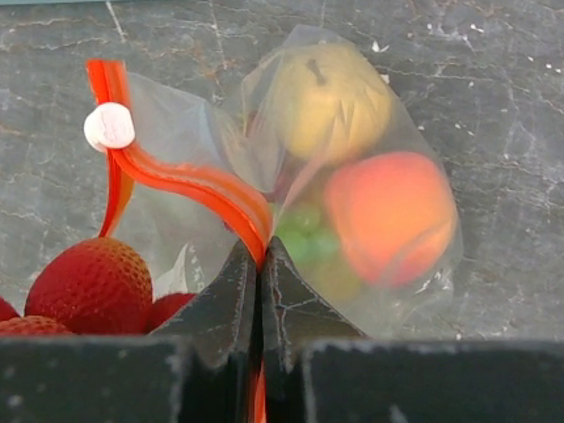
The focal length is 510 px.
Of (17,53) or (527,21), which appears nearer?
(527,21)

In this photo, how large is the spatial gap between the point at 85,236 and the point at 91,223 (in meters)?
0.01

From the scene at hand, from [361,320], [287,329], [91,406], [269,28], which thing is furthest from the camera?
[269,28]

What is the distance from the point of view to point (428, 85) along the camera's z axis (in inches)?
14.91

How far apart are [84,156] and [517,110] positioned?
0.34m

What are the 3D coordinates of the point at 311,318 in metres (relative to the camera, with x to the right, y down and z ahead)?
(0.005, 0.018, 0.089)

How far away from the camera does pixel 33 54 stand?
0.41m

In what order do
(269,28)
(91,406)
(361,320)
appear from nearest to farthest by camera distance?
(91,406) < (361,320) < (269,28)

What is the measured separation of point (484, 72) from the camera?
1.228ft

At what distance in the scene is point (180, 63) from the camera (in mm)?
400

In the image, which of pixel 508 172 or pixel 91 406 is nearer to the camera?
pixel 91 406

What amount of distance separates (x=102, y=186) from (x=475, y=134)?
0.29m

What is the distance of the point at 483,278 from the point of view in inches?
14.80

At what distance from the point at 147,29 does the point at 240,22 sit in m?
0.08

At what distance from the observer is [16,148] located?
41.6 cm

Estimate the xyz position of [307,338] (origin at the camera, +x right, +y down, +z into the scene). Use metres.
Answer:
(0.004, 0.019, 0.080)

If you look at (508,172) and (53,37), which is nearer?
(508,172)

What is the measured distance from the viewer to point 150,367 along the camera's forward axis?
0.03 meters

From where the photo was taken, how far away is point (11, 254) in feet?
1.37

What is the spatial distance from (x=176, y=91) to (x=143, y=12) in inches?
2.95

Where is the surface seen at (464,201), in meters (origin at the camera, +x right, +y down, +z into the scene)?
(0.133, -0.008, 0.377)

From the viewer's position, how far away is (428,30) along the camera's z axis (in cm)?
37.8

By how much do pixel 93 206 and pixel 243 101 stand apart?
0.15m
